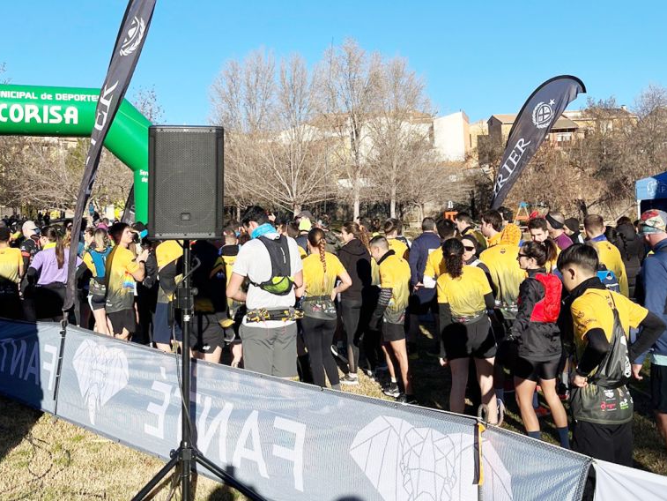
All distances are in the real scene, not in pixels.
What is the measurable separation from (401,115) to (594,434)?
38901mm

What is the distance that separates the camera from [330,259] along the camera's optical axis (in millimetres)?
6579

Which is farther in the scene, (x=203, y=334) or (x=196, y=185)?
(x=203, y=334)

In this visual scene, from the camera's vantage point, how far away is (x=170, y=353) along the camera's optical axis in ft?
16.3

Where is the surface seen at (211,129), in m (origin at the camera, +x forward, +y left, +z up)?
(4.43, 0.83, 0.82)

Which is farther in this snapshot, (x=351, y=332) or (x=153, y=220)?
(x=351, y=332)

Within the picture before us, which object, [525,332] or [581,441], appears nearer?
[581,441]

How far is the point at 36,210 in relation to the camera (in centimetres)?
4048

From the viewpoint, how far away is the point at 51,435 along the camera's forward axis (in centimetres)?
572

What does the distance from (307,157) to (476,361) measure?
33.8 meters

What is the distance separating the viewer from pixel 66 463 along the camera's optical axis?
5127 millimetres

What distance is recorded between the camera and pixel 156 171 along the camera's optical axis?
440 centimetres

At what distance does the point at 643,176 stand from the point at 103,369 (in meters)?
35.6

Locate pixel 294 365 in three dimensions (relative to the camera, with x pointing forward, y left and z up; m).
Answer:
(5.62, 0.33, -0.99)

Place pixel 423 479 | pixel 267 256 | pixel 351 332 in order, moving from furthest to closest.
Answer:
pixel 351 332 > pixel 267 256 > pixel 423 479

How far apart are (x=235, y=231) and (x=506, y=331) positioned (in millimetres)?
4256

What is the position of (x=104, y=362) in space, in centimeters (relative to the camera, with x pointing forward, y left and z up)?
(555, 196, -95)

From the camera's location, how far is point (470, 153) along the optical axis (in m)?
51.8

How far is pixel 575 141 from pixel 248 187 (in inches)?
825

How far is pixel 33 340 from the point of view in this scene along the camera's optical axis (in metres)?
6.21

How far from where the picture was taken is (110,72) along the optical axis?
18.4 feet

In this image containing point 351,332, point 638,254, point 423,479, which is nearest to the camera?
point 423,479

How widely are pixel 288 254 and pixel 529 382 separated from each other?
2.11 meters
